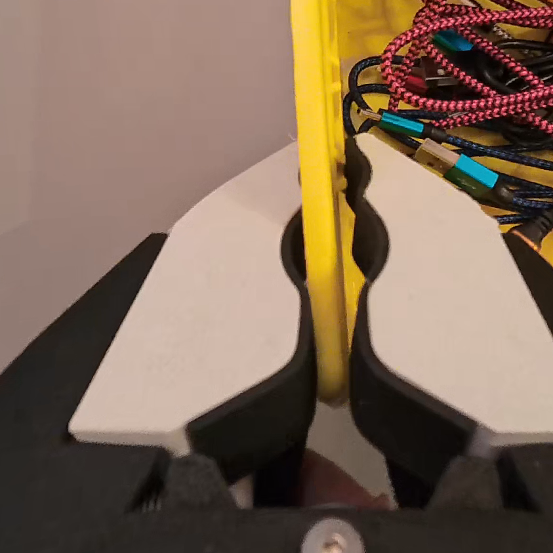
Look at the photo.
deeper object, the spot at pixel (262,552) vs the spot at pixel (60,334) ... The spot at pixel (60,334).
deeper object, the spot at pixel (443,4) vs the spot at pixel (213,360) ... The spot at pixel (443,4).
the spot at pixel (168,462) camera range ... 0.067 metres.
distance from the spot at pixel (42,510) to the spot at pixel (213,360) ... 0.024 metres.
distance from camera to the spot at pixel (532,446) ... 0.063 metres.
